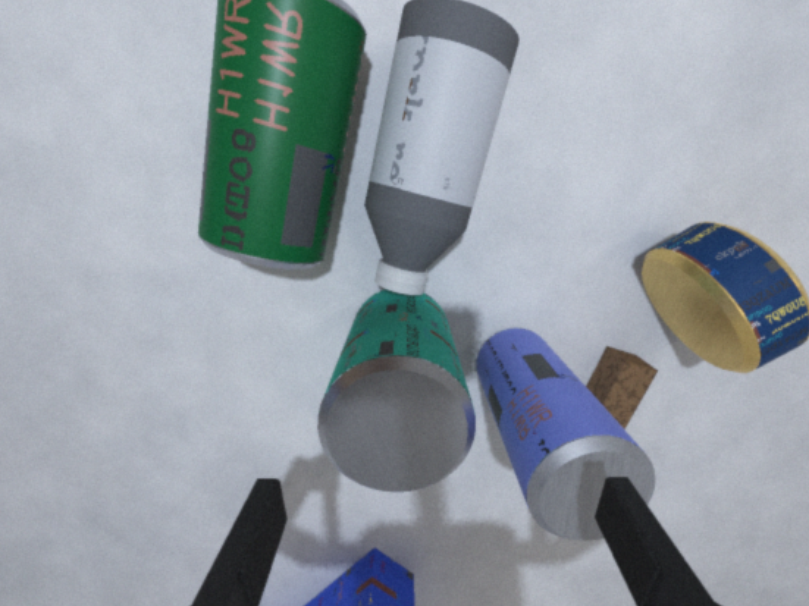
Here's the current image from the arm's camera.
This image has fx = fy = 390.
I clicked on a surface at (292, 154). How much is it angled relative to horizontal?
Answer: About 28 deg.
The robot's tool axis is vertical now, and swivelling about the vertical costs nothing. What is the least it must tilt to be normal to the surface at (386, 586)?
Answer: About 90 deg.
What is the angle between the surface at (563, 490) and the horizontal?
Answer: About 0 deg.
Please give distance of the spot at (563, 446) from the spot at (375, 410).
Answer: About 3.0 inches.
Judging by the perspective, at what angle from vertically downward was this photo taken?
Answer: About 16 deg.
